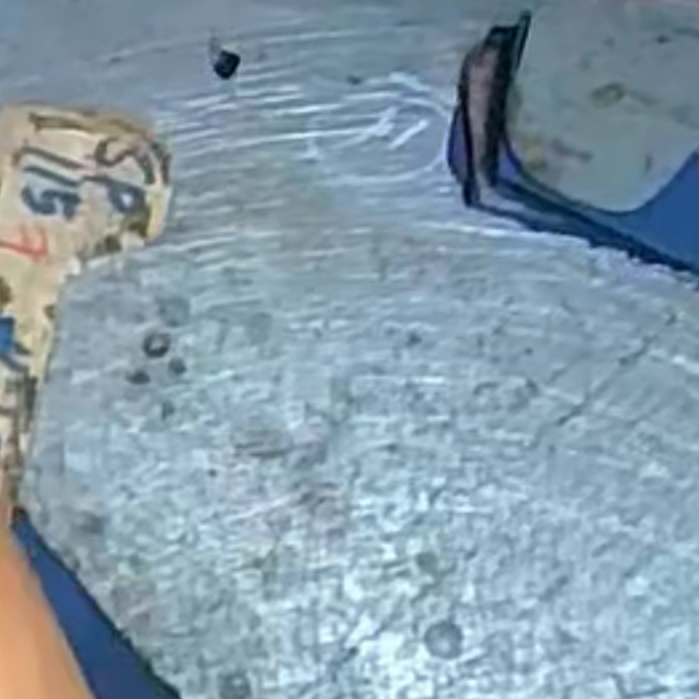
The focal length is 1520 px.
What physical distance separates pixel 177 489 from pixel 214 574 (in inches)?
1.00

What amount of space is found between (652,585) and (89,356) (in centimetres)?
16.6

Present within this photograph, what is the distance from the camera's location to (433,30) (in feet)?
1.59

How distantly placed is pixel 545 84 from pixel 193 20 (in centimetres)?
11.1

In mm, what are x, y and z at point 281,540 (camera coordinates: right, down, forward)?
(-19, 52, 425)

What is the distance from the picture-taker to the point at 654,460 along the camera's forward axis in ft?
1.48

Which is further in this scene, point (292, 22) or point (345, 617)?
point (292, 22)

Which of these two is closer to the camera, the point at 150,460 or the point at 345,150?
the point at 150,460

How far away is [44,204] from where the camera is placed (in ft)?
1.46

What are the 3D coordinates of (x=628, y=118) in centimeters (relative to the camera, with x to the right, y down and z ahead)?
(8.3, -7.0, 46.6)

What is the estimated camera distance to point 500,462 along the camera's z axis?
44.2 centimetres

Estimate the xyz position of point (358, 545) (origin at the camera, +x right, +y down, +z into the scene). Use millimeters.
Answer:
(2, 53, 429)

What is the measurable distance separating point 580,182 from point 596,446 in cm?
7.6

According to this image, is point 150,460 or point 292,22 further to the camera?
point 292,22

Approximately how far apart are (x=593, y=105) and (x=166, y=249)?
13.5cm

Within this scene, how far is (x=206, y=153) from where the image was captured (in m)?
0.46

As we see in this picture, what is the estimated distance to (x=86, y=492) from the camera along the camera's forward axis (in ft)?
1.38

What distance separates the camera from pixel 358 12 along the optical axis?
48.5 cm

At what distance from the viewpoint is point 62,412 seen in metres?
0.43

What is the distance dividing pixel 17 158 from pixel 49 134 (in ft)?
0.04

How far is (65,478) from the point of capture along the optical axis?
1.381 feet
